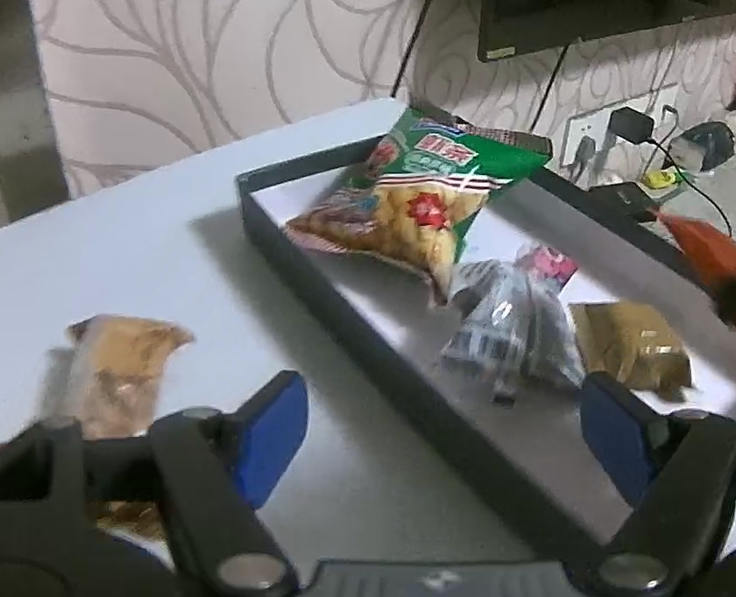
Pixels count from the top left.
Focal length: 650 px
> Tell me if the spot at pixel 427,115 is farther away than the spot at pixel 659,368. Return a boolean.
True
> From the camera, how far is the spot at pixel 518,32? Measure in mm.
The image puts the spot at pixel 518,32 at a depth of 668mm.
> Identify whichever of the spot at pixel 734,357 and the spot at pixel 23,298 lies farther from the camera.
In terms of distance to the camera, between the spot at pixel 734,357 and the spot at pixel 23,298 the larger belongs to the spot at pixel 23,298.
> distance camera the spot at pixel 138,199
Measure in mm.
The spot at pixel 138,199 lies at roughly 436mm from the camera.
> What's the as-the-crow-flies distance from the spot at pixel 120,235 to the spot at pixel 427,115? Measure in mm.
Taking depth into account, the spot at pixel 120,235 and the spot at pixel 427,115 are 212mm apart.
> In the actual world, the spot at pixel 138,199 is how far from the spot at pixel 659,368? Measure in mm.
Measured point to point, the spot at pixel 138,199 and the spot at pixel 659,368 are 350mm apart.
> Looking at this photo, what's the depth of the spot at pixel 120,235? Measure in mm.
The distance between the lens and the spot at pixel 120,235 is 403mm.
